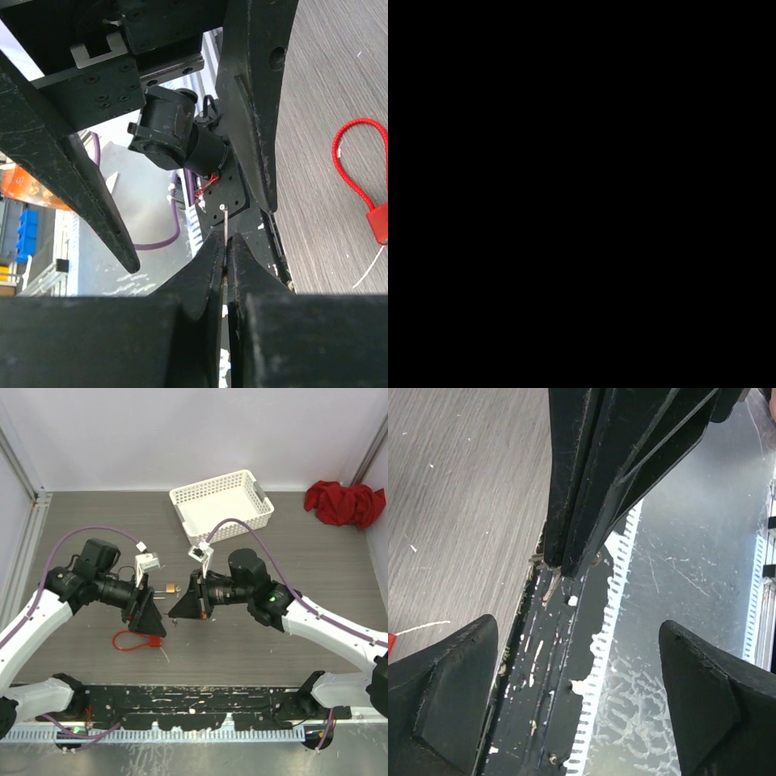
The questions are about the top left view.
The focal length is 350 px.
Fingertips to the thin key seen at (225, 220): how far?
0.31 m.

